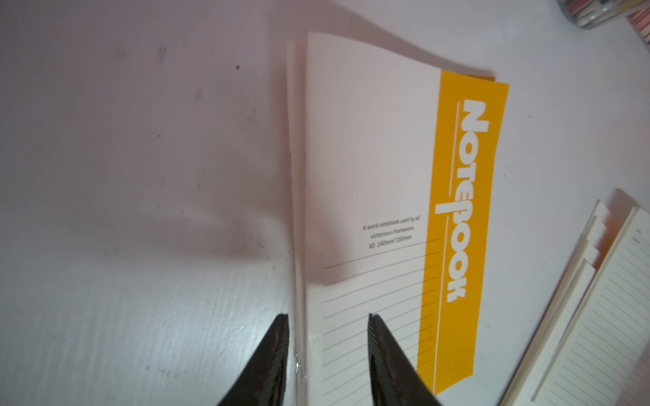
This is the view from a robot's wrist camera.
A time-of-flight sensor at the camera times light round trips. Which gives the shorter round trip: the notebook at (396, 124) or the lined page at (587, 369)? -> the notebook
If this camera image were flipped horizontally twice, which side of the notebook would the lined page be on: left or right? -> right
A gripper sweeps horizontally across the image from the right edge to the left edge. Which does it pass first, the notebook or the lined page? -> the lined page
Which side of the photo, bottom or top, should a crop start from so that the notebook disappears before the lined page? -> top
